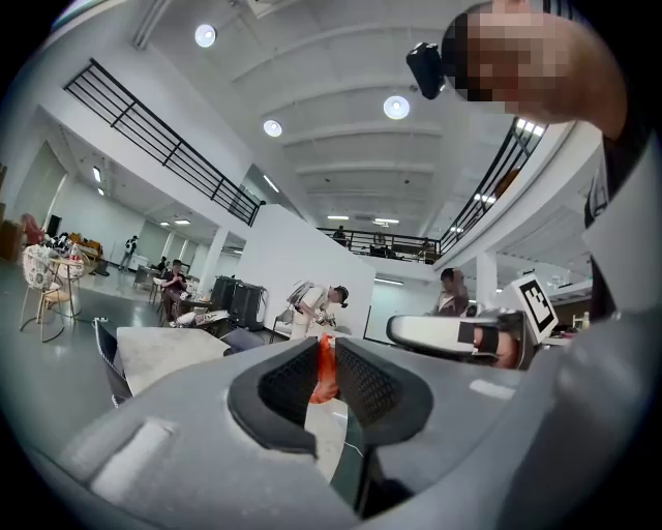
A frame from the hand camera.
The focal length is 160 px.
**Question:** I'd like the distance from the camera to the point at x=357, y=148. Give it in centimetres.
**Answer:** Roughly 475.8 centimetres.

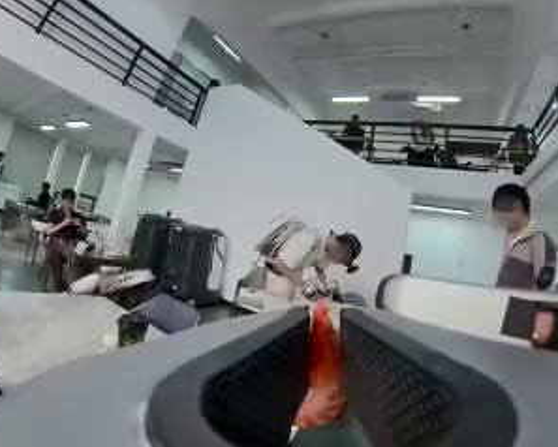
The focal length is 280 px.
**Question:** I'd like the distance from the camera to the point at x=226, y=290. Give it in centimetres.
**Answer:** Roughly 420.1 centimetres.

